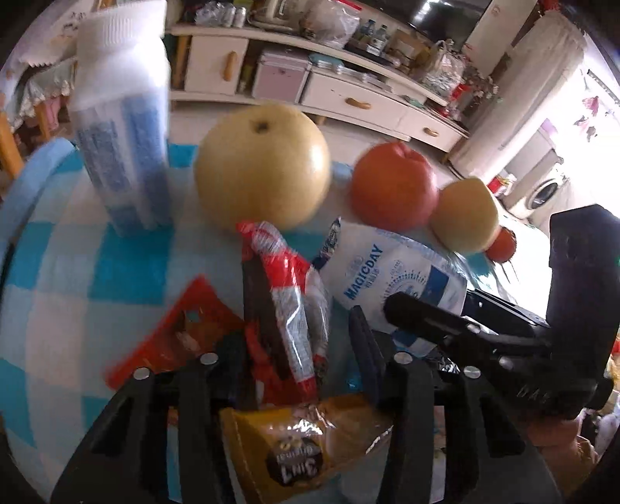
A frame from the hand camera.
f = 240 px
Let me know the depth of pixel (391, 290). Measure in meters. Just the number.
0.119

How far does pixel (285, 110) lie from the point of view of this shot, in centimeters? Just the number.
11.0

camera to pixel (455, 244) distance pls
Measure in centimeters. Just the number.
20.4

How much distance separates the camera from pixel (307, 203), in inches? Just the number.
5.2

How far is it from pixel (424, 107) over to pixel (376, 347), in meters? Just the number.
1.493

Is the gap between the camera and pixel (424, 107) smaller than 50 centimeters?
No.

